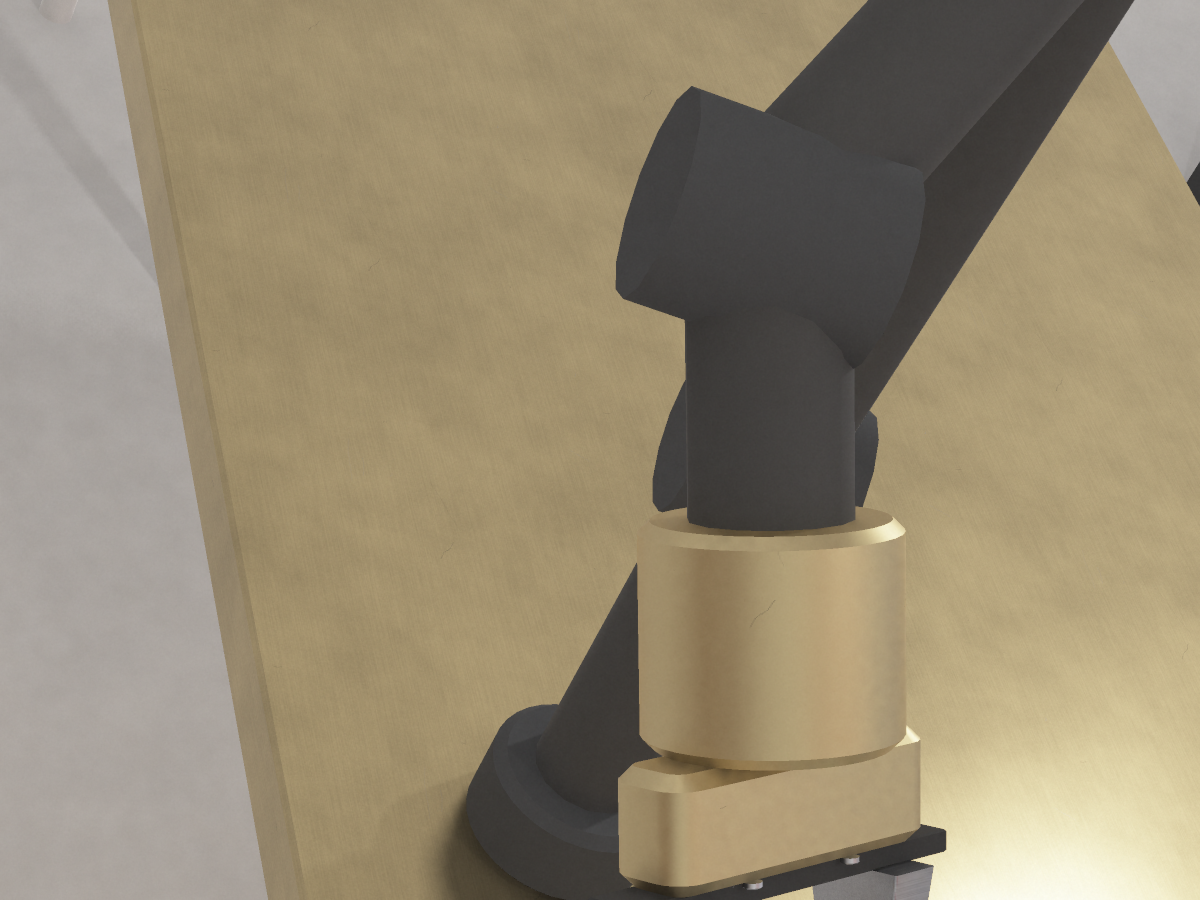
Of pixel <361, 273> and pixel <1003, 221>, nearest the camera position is pixel <361, 273>.
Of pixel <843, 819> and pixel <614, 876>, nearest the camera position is pixel <843, 819>.
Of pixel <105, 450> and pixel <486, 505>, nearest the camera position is pixel <486, 505>.
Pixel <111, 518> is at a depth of 224 centimetres.
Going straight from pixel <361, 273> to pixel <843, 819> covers 63 centimetres.
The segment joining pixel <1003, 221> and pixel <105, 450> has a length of 89 centimetres.
